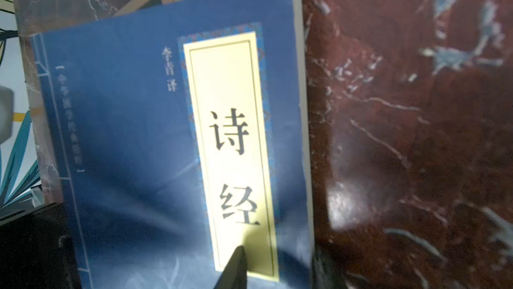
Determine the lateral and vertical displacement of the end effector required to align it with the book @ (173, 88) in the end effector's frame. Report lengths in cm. About 4.3 centimetres to the left and 6.0 centimetres up.
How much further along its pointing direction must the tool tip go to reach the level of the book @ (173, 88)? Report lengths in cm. It's 2.6 centimetres.
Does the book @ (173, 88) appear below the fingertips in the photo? No.
